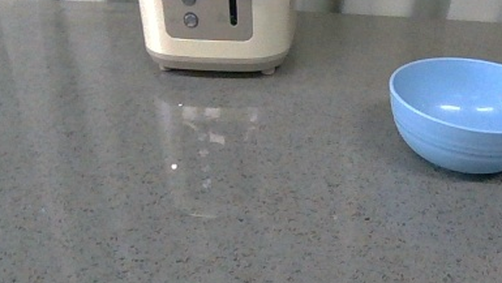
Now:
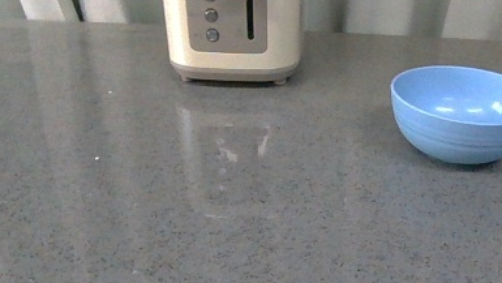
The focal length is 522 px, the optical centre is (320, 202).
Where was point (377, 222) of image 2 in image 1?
[371, 246]
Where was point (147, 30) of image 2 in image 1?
[126, 10]
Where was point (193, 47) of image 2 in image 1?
[170, 33]
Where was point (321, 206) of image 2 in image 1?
[307, 226]
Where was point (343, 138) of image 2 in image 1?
[336, 140]
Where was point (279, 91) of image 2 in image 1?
[267, 83]
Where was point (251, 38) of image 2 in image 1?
[233, 23]
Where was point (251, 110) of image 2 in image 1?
[234, 104]
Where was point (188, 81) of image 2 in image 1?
[166, 70]
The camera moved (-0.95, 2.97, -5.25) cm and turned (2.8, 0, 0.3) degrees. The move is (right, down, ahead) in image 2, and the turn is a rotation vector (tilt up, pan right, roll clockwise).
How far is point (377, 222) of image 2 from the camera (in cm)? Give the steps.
Same point in image 1: (371, 246)
Lens distortion: small
Corrected for the turn = (371, 246) rotated by (-2.8, 0, -0.3) degrees = (372, 272)
Parallax in y = 272 − 222 = 50 px
Pixels from centre = 272 − 202 = 70 px
Depth = (focal length × move down − pixels from centre × move ahead) ÷ parallax = (522 × 2.97 − 70 × (-5.25)) ÷ 50 = (1550.34 − (-367.5)) ÷ 50 = 1917.84 ÷ 50 = 38.4 cm
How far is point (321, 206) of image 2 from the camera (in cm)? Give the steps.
Same point in image 1: (307, 226)
Lens distortion: small
Corrected for the turn = (307, 226) rotated by (-2.8, 0, -0.3) degrees = (307, 252)
Parallax in y = 252 − 206 = 46 px
Pixels from centre = 252 − 202 = 50 px
Depth = (focal length × move down − pixels from centre × move ahead) ÷ parallax = (522 × 2.97 − 50 × (-5.25)) ÷ 46 = (1550.34 − (-262.5)) ÷ 46 = 1812.84 ÷ 46 = 39.4 cm
